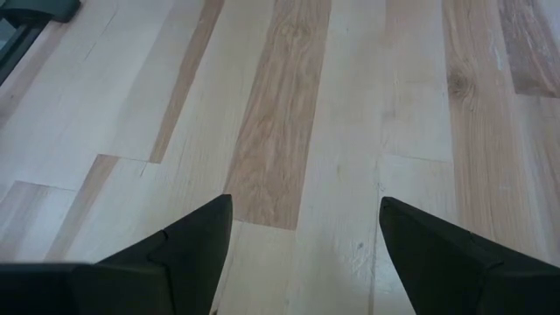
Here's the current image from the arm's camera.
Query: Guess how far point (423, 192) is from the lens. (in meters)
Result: 0.164 m
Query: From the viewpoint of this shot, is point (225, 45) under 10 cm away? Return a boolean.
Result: False
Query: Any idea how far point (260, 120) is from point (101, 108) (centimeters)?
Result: 11.2 cm
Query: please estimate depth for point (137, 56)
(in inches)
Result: 8.6 in
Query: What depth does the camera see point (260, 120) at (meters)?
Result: 0.189 m
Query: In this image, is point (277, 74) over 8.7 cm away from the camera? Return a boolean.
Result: True
